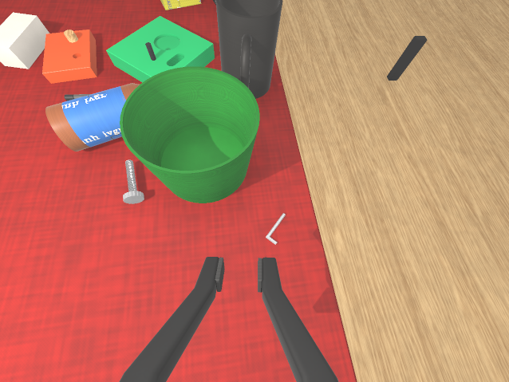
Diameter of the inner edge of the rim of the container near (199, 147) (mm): 111
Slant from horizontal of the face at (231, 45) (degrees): 90
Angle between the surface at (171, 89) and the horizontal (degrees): 85
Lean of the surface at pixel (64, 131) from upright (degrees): 37
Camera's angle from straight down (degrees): 24
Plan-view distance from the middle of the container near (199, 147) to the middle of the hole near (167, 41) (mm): 194
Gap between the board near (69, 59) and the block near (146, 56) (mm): 24
